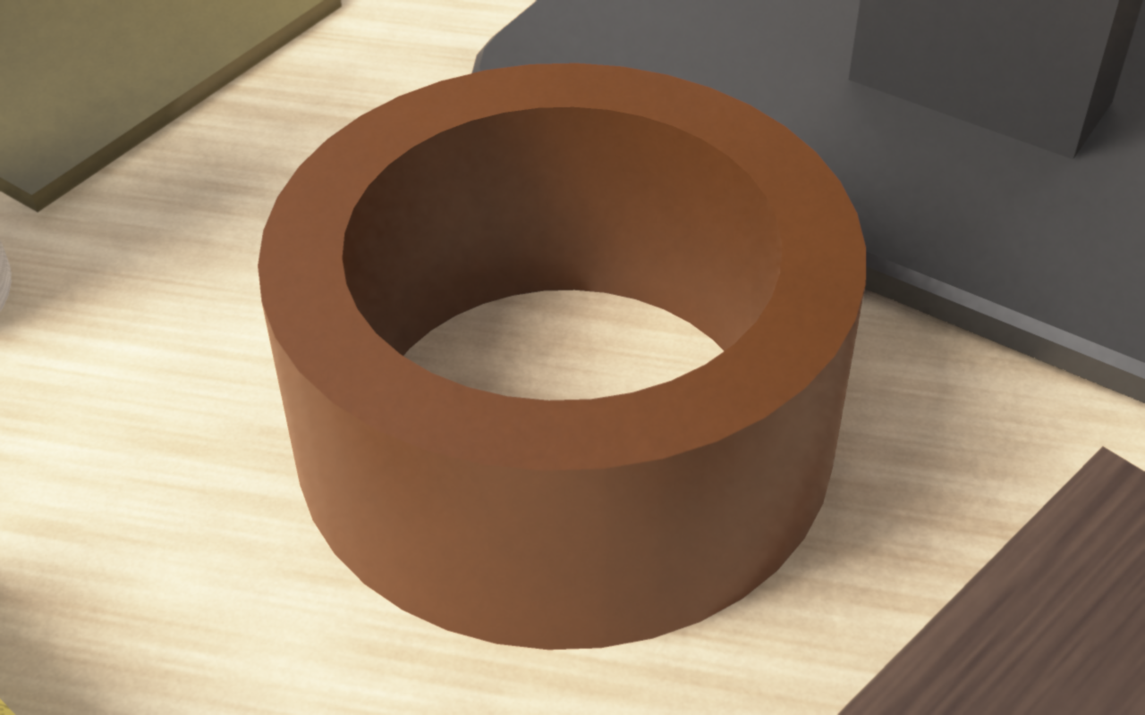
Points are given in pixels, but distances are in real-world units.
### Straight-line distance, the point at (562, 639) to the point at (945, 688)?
Roughly 89 millimeters.

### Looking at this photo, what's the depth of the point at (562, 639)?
That's 263 millimeters.

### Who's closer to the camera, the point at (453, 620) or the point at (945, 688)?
That's the point at (945, 688).

